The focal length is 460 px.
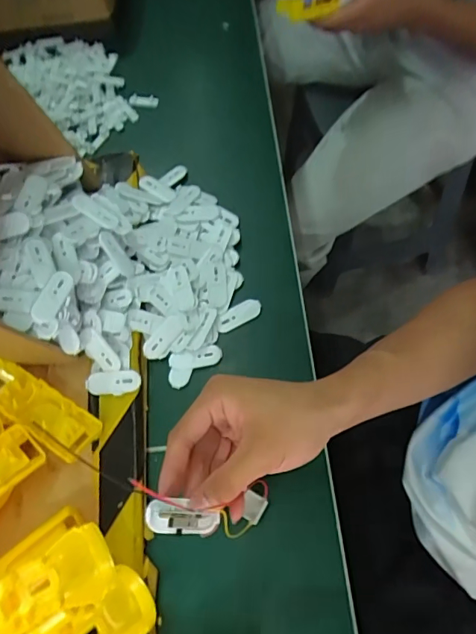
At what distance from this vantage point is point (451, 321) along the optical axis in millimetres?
403

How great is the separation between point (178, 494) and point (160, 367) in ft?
0.556

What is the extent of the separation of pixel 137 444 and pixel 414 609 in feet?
1.064

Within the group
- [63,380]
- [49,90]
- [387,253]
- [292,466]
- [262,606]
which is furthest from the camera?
[387,253]

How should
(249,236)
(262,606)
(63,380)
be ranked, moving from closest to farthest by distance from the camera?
(262,606), (63,380), (249,236)

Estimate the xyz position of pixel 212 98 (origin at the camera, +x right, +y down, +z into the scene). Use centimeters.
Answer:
(-5.1, -43.8, 92.0)

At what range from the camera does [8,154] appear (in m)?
0.445

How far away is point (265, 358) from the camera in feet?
1.497

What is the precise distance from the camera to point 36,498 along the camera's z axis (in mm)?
399

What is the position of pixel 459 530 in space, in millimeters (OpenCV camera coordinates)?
(201, 194, 419)

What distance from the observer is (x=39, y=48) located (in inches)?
23.93

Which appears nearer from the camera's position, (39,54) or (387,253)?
(39,54)

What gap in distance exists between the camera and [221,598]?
0.375 m

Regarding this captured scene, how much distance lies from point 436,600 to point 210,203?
466mm

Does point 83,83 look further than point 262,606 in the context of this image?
Yes

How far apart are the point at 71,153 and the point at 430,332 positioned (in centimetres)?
37.5

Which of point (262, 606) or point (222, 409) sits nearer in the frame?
point (222, 409)

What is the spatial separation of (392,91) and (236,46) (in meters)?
0.403

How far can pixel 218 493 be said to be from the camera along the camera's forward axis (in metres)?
0.288

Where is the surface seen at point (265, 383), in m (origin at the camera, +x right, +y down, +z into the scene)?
(0.019, 0.047, 0.327)

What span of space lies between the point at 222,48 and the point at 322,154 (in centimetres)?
24.3

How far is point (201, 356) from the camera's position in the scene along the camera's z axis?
0.440 metres

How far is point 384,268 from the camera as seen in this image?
4.127ft
